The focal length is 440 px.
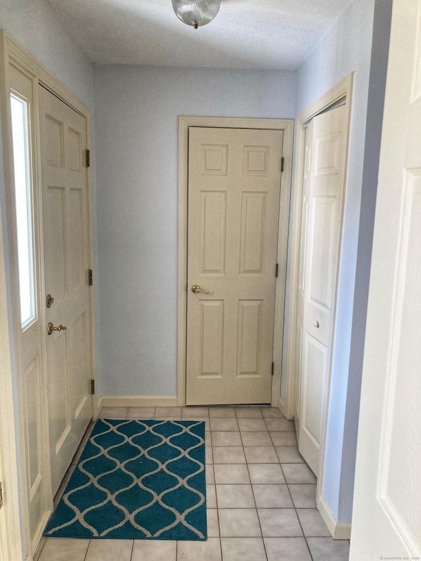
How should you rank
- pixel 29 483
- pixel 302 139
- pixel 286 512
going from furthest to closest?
pixel 302 139 > pixel 286 512 > pixel 29 483

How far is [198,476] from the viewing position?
256cm

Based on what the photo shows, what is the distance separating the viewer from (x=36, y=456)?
6.68ft

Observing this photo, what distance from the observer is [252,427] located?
3.15 m

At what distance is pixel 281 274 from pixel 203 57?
1577mm

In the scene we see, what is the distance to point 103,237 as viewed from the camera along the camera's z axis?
3.18 metres

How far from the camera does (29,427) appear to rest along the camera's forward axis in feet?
6.31

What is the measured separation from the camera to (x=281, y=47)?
2.64 metres

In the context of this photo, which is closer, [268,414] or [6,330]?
[6,330]

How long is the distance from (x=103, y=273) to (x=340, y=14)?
7.13 feet

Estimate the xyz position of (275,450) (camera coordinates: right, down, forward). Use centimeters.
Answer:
(42, 111, 286)

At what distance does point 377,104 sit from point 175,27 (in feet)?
3.95

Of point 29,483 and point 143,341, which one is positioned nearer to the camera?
point 29,483

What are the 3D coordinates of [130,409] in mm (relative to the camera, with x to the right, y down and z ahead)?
(-615, 993, 3381)

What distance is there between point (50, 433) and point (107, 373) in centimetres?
116

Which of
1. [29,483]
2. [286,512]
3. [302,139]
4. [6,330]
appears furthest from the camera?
[302,139]

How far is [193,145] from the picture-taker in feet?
10.3

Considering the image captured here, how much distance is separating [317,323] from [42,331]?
4.78ft

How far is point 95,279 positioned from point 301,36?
204 cm

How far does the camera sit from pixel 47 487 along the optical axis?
2156 millimetres

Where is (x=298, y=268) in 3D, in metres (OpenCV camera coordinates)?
(0.62, -0.09, 3.08)

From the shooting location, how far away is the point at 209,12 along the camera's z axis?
2.00 meters

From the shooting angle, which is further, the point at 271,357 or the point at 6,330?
the point at 271,357
